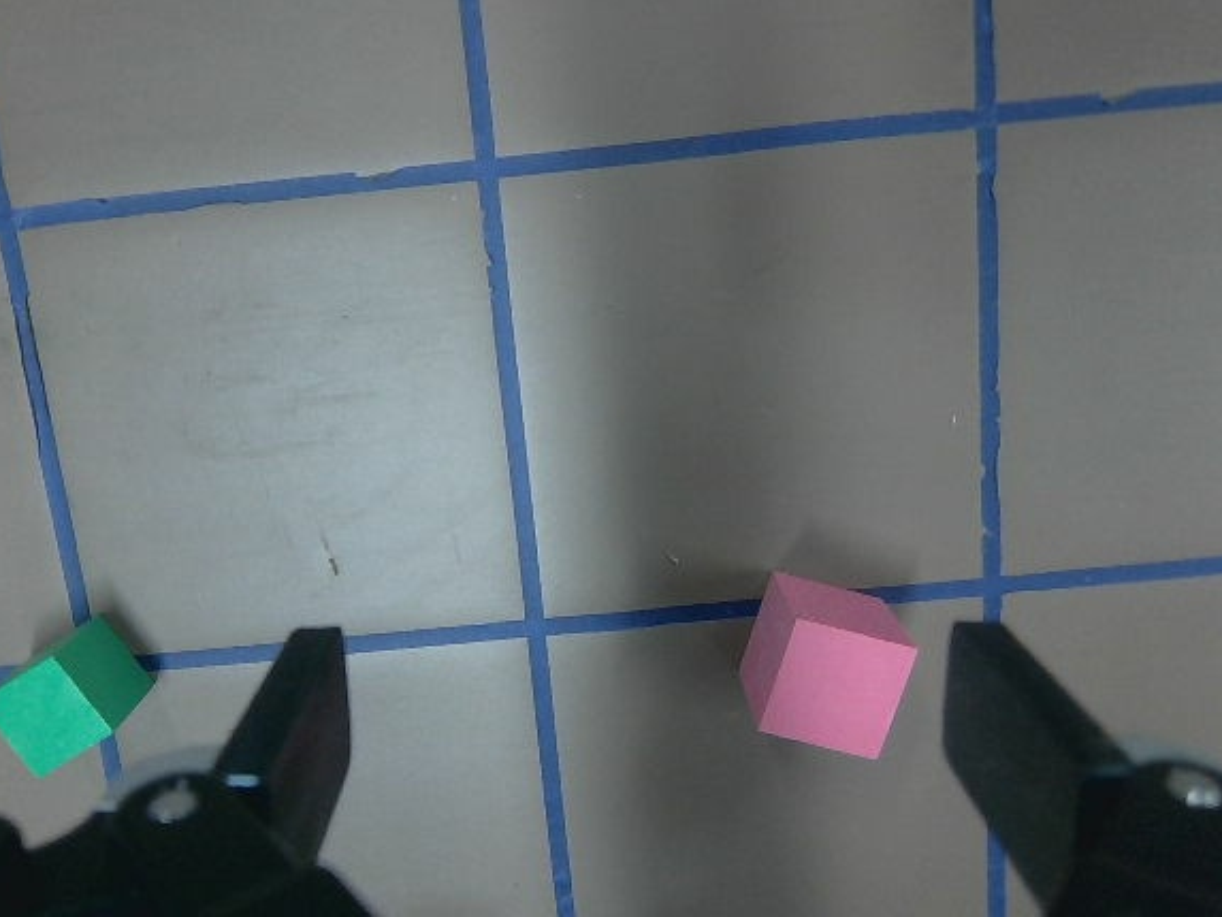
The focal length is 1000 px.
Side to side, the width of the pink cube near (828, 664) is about 7.9 cm.
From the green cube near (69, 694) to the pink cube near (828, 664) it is 35.7 cm.
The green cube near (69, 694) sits 47.3 cm from the camera.
